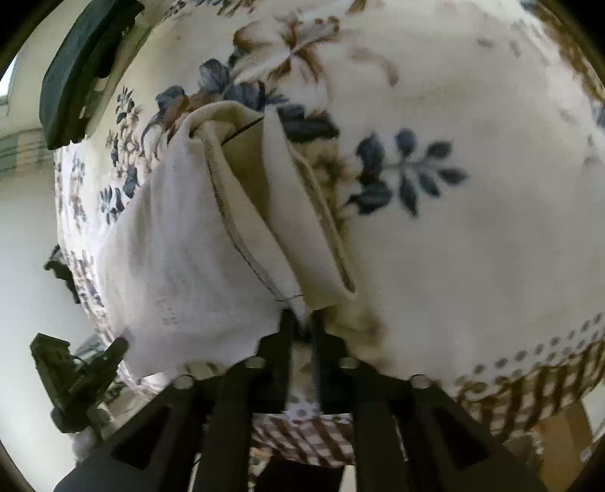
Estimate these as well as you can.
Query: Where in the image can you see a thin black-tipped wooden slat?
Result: Thin black-tipped wooden slat not found
